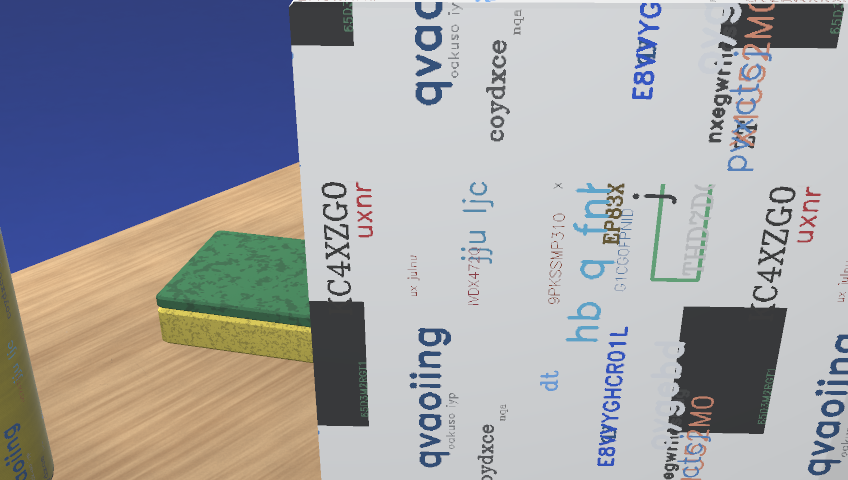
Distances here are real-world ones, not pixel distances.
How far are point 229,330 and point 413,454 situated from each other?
23.7 cm

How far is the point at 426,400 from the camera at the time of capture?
0.692ft

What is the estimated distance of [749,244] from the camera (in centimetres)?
19.1

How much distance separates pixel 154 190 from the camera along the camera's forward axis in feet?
7.317

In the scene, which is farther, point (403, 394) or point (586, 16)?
point (403, 394)

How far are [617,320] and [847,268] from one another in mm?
45

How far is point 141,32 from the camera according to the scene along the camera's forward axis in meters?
3.351

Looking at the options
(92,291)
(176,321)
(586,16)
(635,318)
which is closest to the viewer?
(586,16)

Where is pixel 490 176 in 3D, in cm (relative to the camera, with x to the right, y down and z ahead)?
(1.2, -1.2, 18.7)

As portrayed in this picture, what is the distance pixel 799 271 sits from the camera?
19.3cm

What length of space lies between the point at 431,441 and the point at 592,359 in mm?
40

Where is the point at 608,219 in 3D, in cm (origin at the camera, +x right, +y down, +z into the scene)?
(3.5, -0.4, 19.0)

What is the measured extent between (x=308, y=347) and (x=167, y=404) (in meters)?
0.063

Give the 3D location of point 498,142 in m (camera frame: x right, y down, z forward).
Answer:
(0.014, -0.018, 0.183)

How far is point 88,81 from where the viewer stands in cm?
290.2

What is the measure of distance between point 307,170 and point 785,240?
9.1 centimetres

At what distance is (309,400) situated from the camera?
0.415m

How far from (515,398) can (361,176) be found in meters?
0.059

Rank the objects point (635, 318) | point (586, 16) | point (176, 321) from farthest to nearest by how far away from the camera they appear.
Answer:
point (176, 321), point (635, 318), point (586, 16)

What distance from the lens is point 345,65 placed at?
0.583ft

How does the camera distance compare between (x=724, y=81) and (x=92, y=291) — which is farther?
(x=92, y=291)

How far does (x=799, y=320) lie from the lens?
0.199 m

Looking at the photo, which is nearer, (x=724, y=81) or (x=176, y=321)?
(x=724, y=81)
